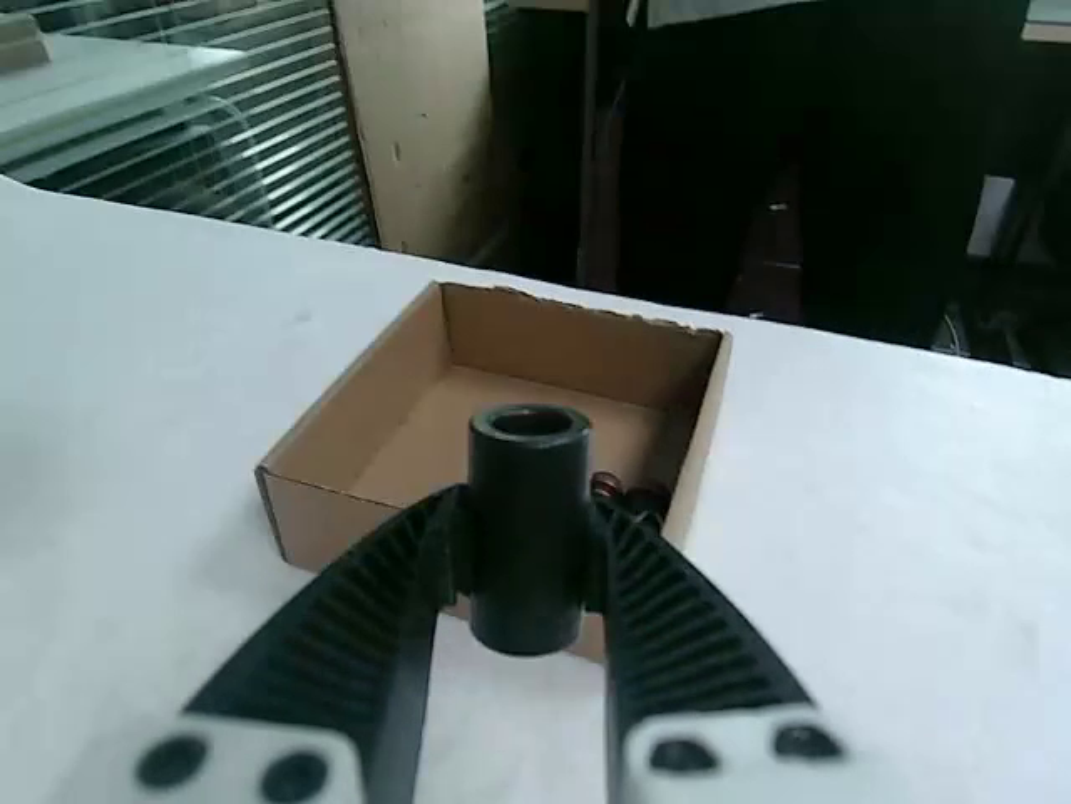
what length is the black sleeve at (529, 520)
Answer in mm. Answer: 45
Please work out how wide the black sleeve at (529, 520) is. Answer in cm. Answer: 2.3
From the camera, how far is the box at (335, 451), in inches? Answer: 12.9
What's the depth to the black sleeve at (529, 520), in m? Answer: 0.126
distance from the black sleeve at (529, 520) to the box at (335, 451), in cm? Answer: 21.9
